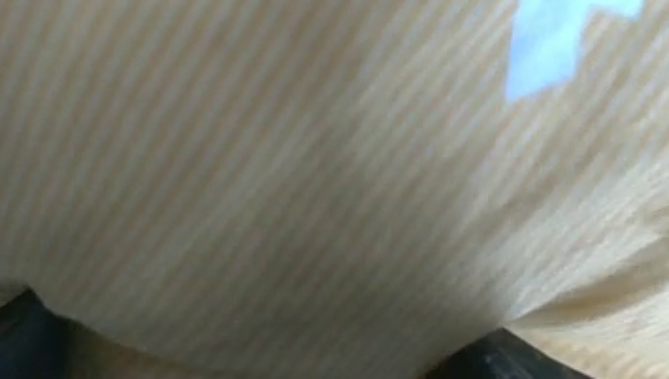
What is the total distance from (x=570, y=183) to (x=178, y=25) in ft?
0.205

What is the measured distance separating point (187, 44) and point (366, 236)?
3.8 cm

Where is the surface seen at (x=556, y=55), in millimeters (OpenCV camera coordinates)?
(31, -19, 119)

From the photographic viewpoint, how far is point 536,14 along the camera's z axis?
116 mm

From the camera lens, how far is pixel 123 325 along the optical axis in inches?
4.85

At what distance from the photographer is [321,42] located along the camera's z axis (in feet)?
0.365

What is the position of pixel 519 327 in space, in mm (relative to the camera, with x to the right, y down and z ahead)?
(31, 24, 144)

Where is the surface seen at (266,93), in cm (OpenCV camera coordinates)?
(-1.0, -1.3, 11.2)

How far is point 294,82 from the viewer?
112 millimetres

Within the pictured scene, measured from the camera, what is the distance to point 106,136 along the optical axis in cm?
11.3

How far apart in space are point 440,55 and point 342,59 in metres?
0.014

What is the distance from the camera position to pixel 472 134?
0.388 feet

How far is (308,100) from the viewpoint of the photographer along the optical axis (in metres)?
0.113

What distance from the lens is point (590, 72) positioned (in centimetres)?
12.1

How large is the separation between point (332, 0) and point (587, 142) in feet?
0.145

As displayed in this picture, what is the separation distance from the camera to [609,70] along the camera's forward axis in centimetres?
12.2

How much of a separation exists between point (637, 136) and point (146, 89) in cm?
7.4
